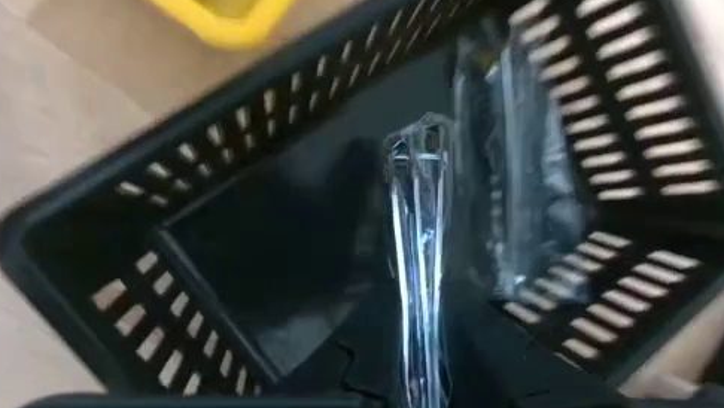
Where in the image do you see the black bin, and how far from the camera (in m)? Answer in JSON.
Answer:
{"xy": [228, 267], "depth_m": 0.144}

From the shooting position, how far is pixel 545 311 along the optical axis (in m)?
0.150

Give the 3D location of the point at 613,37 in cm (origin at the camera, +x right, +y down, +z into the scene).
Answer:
(7.1, -4.7, 13.4)

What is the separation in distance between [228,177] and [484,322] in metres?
0.089

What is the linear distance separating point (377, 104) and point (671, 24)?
3.23 inches

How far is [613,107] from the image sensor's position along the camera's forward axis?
0.145 m

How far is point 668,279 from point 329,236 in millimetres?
100

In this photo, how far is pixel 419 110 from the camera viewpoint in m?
0.155

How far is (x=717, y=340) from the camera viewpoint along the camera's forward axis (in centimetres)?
19.4

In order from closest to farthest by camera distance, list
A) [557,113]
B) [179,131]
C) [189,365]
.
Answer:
[179,131] < [189,365] < [557,113]

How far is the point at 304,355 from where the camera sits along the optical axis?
15.0 cm

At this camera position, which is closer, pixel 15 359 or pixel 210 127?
pixel 210 127

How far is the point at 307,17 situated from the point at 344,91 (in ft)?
0.097

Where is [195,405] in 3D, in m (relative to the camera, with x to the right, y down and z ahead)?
(-0.012, 0.014, 0.034)

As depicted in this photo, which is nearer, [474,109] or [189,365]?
[189,365]

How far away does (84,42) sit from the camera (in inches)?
5.37

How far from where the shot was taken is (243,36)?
91 mm

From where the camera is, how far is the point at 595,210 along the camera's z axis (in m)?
0.164

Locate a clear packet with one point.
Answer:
(417, 243)
